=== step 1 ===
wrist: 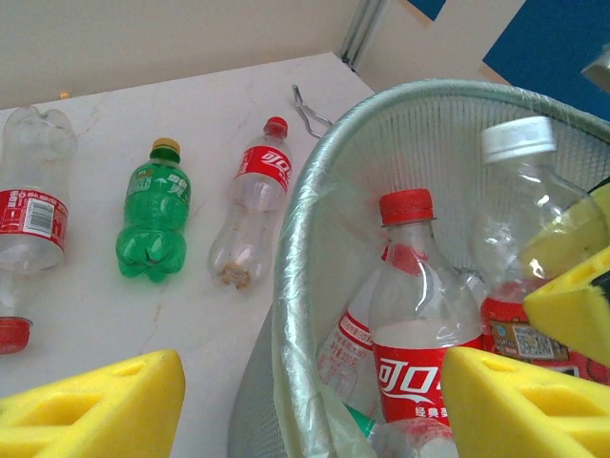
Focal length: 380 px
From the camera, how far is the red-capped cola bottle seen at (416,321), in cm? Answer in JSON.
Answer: {"value_cm": 19.9}
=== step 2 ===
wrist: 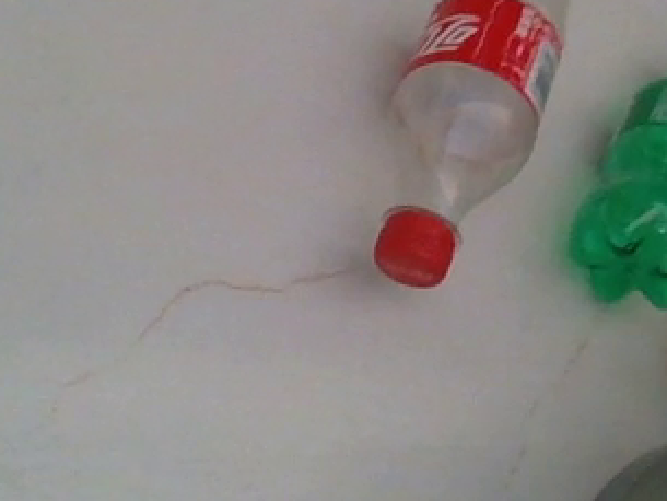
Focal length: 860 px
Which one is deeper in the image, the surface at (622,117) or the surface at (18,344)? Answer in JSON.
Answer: {"value": "surface at (622,117)"}
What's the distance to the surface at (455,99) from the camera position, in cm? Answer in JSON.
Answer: {"value_cm": 34.0}
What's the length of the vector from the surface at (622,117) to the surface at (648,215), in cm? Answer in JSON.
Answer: {"value_cm": 11.0}
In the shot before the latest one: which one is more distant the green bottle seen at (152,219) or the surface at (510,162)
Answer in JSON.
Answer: {"value": "green bottle seen at (152,219)"}
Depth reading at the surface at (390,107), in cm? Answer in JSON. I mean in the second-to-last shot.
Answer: {"value_cm": 16.7}
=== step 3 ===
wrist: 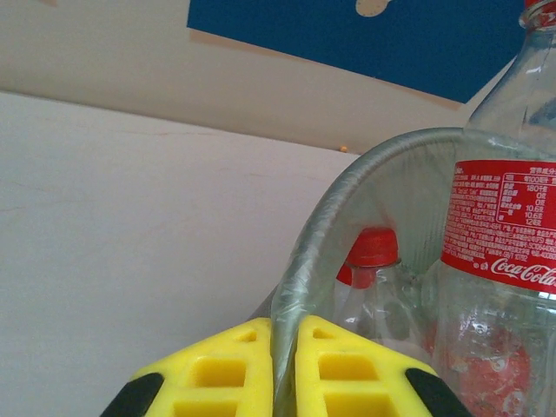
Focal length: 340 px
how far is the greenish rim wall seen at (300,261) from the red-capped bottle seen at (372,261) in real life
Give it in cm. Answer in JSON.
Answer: {"value_cm": 10.3}
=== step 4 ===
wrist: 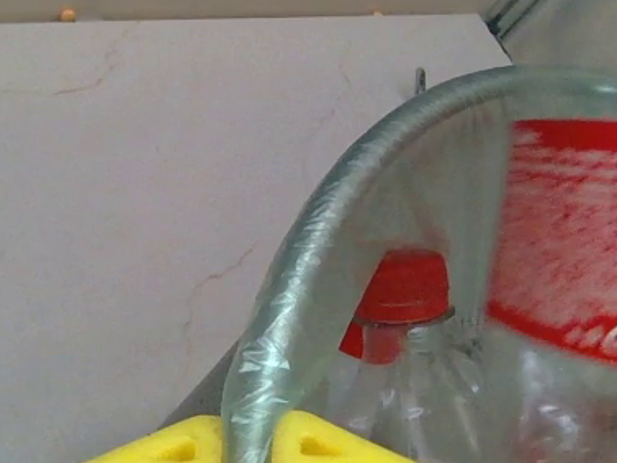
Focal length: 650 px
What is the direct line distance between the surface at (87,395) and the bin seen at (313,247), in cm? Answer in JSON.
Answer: {"value_cm": 28.3}
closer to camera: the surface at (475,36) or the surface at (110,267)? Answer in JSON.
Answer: {"value": "surface at (110,267)"}
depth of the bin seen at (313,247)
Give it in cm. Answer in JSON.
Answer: {"value_cm": 11.1}
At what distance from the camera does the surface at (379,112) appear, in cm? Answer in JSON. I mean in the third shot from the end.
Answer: {"value_cm": 38.5}
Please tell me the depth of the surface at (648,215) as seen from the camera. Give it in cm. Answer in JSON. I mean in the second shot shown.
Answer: {"value_cm": 36.4}
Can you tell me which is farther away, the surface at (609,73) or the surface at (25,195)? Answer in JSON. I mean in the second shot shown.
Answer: {"value": "surface at (609,73)"}
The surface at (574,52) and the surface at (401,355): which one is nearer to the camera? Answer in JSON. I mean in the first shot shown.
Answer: {"value": "surface at (401,355)"}
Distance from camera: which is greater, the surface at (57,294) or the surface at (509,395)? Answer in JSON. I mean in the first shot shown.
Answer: {"value": "surface at (57,294)"}
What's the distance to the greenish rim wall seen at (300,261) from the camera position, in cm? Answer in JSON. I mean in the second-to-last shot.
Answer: {"value_cm": 10.0}
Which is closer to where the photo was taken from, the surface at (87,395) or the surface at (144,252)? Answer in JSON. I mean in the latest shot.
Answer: {"value": "surface at (87,395)"}
